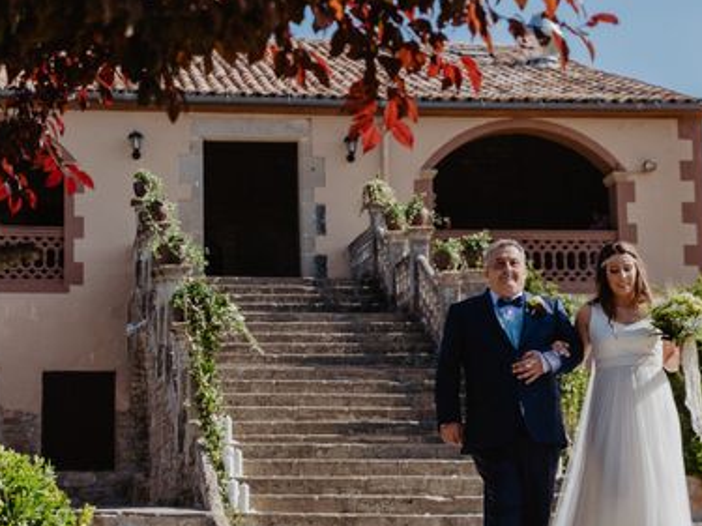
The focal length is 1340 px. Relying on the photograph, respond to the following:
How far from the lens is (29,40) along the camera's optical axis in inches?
120

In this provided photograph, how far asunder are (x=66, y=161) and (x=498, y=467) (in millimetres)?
2938

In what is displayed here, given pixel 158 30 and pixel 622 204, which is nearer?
pixel 158 30

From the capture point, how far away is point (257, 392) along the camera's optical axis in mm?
14529

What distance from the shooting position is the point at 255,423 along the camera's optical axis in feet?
44.9

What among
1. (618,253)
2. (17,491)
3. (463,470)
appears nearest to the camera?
(17,491)

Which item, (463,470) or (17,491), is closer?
(17,491)

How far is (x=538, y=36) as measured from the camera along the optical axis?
338 centimetres

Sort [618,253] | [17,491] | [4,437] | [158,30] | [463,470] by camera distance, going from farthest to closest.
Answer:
[4,437] → [463,470] → [618,253] → [17,491] → [158,30]

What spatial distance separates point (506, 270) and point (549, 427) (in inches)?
32.2

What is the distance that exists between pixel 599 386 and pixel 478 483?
18.8ft

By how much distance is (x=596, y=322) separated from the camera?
7.05 m

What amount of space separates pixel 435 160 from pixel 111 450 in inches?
249

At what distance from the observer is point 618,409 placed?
6.90 meters

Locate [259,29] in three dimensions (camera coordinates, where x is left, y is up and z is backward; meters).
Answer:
(0.21, 0.53, -3.04)

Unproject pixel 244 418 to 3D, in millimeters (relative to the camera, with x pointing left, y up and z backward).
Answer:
(1103, -1606, -13843)

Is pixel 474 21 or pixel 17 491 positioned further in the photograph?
pixel 17 491

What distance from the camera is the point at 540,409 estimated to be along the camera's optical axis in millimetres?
6698

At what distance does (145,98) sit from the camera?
10.8ft

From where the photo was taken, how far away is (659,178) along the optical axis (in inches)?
804

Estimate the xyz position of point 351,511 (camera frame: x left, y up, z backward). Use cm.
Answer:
(0, -223, -1207)

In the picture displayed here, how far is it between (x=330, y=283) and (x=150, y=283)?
2819 millimetres

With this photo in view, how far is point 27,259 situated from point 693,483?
12841 millimetres
